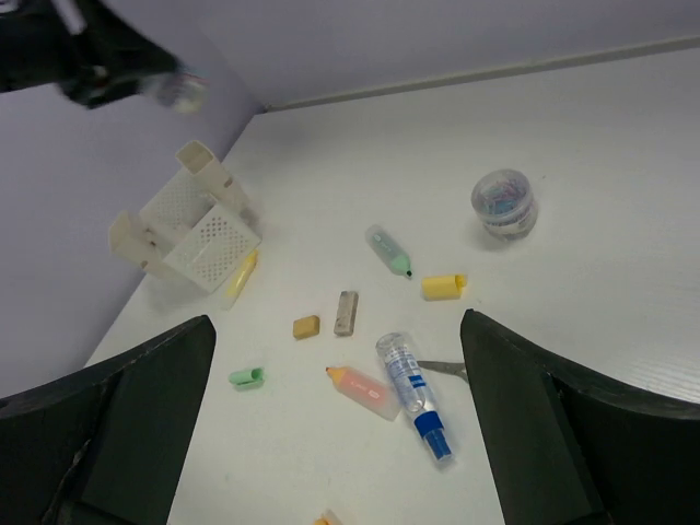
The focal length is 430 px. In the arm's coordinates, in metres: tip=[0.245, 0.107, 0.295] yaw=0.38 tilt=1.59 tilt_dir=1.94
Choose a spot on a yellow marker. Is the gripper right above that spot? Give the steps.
Yellow marker: pixel (445, 287)
Spot straight below the gripper: (525, 494)
Error right in the image ≈ -0.025 m
Error up in the image ≈ 0.195 m
Image right, in the arm's axes = (cos(yaw), sin(yaw)) = (cos(0.38), sin(0.38)) = (0.929, 0.371)
Image up, in the arm's axes = (-sin(yaw), cos(yaw)) = (-0.371, 0.929)
Move = error right · image right + error up · image up = -0.025 · (0.929, 0.371) + 0.195 · (-0.371, 0.929) = (-0.096, 0.172) m
New position = tip + move = (0.245, 0.107) + (-0.096, 0.172) = (0.149, 0.279) m
Length of the move = √((-0.096)² + 0.172²) = 0.197 m
Lined up (within 0.02 m)? 0.197 ≥ 0.02, so no
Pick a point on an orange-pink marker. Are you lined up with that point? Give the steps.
Orange-pink marker: pixel (373, 394)
Spot straight below the gripper: (525, 494)
Error right in the image ≈ -0.121 m
Error up in the image ≈ 0.106 m
Image right, in the arm's axes = (cos(yaw), sin(yaw)) = (cos(0.38), sin(0.38)) = (0.929, 0.371)
Image up, in the arm's axes = (-sin(yaw), cos(yaw)) = (-0.371, 0.929)
Move = error right · image right + error up · image up = -0.121 · (0.929, 0.371) + 0.106 · (-0.371, 0.929) = (-0.152, 0.054) m
New position = tip + move = (0.245, 0.107) + (-0.152, 0.054) = (0.093, 0.161) m
Length of the move = √((-0.152)² + 0.054²) = 0.161 m
Lined up (within 0.02 m)? 0.161 ≥ 0.02, so no
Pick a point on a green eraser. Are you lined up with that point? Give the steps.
Green eraser: pixel (252, 377)
Spot straight below the gripper: (525, 494)
Error right in the image ≈ -0.281 m
Error up in the image ≈ 0.159 m
Image right, in the arm's axes = (cos(yaw), sin(yaw)) = (cos(0.38), sin(0.38)) = (0.929, 0.371)
Image up, in the arm's axes = (-sin(yaw), cos(yaw)) = (-0.371, 0.929)
Move = error right · image right + error up · image up = -0.281 · (0.929, 0.371) + 0.159 · (-0.371, 0.929) = (-0.320, 0.043) m
New position = tip + move = (0.245, 0.107) + (-0.320, 0.043) = (-0.075, 0.150) m
Length of the move = √((-0.320)² + 0.043²) = 0.323 m
Lined up (within 0.02 m)? 0.323 ≥ 0.02, so no
